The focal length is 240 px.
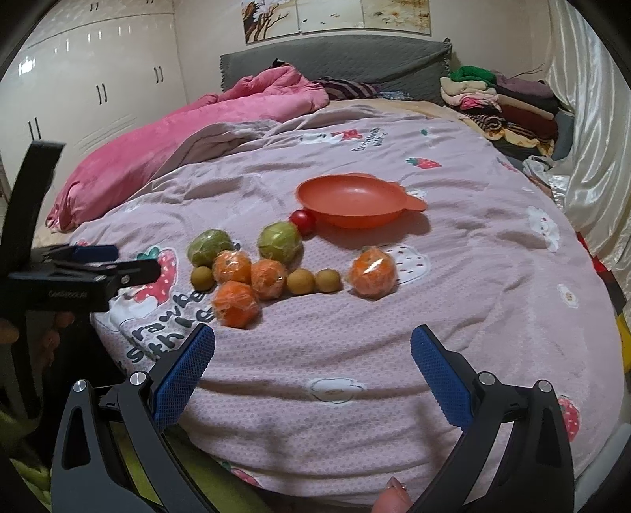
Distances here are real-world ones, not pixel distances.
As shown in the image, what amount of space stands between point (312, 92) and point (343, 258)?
1429mm

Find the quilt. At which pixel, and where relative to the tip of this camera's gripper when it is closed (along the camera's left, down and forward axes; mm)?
(473,276), offset (-159, -20, 72)

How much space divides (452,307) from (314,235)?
0.164m

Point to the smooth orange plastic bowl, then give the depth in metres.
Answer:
(355, 199), 0.321 metres

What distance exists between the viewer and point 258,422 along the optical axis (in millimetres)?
137

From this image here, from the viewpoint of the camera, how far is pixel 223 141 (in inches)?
20.46

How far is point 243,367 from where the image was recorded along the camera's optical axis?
15.9 cm

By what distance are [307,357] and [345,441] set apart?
0.220 ft

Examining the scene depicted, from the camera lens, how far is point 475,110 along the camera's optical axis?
3.527ft

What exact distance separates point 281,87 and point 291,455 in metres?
1.795

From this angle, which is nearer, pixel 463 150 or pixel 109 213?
pixel 109 213

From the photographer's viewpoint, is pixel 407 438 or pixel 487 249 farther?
pixel 487 249

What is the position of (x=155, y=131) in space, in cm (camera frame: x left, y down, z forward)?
(42.4, -34.7, 48.4)

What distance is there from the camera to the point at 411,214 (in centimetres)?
27.0

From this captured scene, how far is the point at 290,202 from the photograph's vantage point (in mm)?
339

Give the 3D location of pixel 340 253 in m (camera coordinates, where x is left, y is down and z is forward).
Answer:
(-0.029, -0.007, 0.248)

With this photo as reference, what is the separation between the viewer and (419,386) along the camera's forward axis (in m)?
0.137

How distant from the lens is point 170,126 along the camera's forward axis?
510 millimetres

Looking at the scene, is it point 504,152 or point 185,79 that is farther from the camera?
point 185,79
